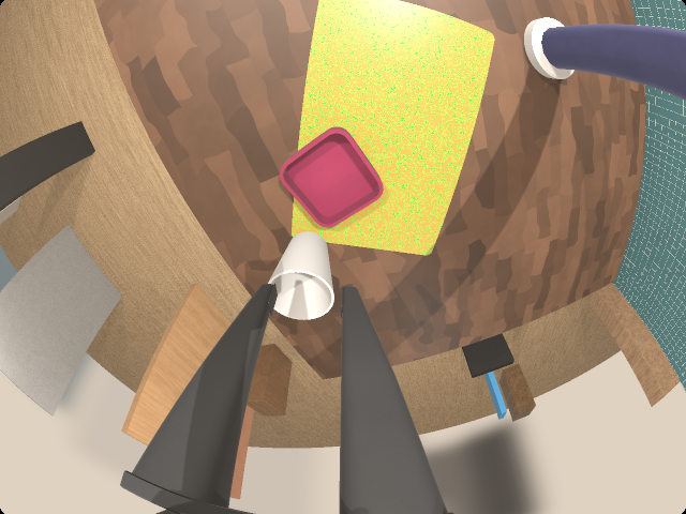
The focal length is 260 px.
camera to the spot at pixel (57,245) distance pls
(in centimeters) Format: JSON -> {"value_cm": 112.5}
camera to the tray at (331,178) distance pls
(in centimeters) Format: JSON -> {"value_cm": 32.8}
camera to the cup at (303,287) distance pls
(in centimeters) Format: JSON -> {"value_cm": 37.0}
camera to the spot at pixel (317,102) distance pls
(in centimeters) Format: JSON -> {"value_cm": 27.3}
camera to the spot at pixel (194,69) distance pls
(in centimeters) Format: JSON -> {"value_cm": 23.5}
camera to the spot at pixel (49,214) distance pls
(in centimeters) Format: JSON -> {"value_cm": 118.8}
